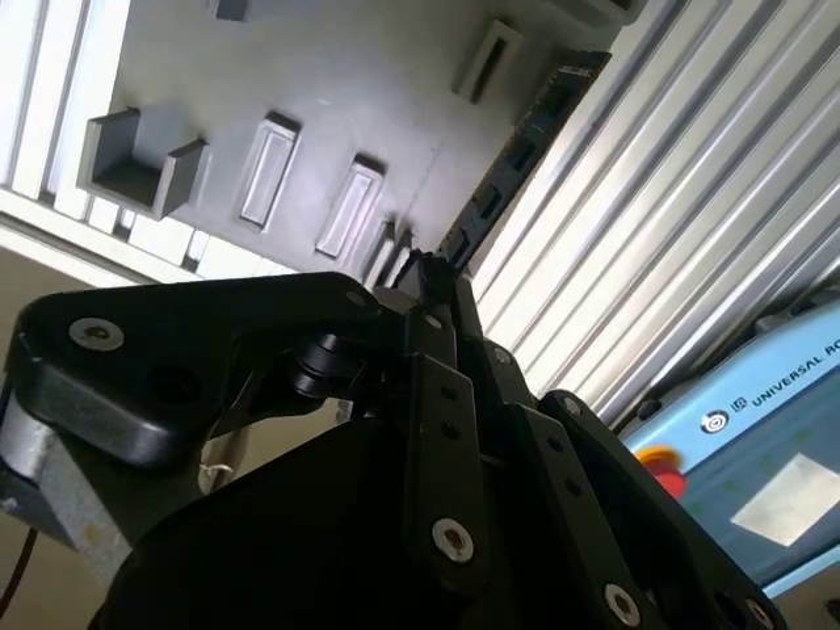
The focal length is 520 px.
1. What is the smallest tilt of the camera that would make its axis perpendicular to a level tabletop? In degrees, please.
29
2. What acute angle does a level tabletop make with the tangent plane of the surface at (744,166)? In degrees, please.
0
